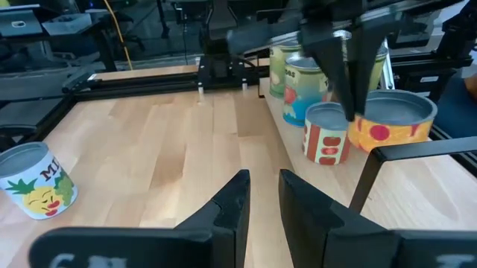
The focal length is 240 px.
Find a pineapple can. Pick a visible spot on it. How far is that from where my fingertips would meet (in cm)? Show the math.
Where the fingertips would meet: at (263, 178), depth ≈ 11.0 cm
Pineapple can: at (33, 181), depth ≈ 29.1 cm
Ahead = object depth − fingertip depth = 29.1 − 11.0 = 18.1 cm
Right of the fingertips ≈ -26.2 cm
Down from the fingertips ≈ 3.6 cm
Straight-line distance = √(ahead² + right² + down²) = √(18.1² + (-26.2)² + 3.6²) = 32.0 cm
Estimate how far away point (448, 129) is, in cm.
85.4
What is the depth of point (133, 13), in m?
3.110
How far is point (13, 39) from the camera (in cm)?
150.0
